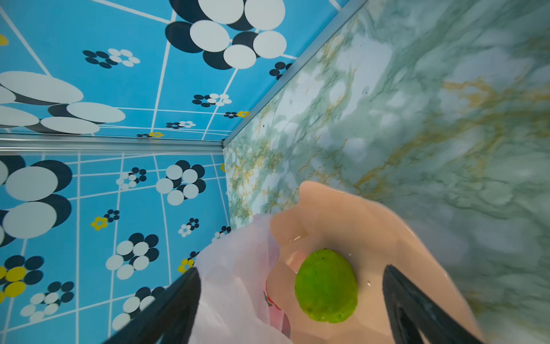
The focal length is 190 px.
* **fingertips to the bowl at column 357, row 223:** 13.5 centimetres.
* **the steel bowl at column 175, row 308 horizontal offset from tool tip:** No steel bowl in view.
